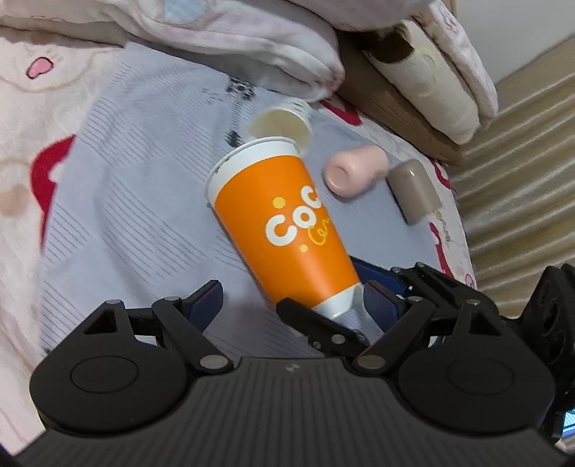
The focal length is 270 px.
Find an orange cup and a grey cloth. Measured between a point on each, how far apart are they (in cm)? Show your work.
Orange cup: at (260, 190), depth ≈ 16.9 cm
Grey cloth: at (134, 232), depth ≈ 18.1 cm
Difference in the image plane ≈ 10.5 cm
Depth difference = 18.1 - 16.9 = 1.2 cm
Total distance = sqrt(difference in the image plane^2 + depth difference^2) = sqrt(10.5^2 + 1.2^2) = 10.6 cm
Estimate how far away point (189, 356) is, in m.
0.06
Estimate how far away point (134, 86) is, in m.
0.22
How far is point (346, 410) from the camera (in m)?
0.04
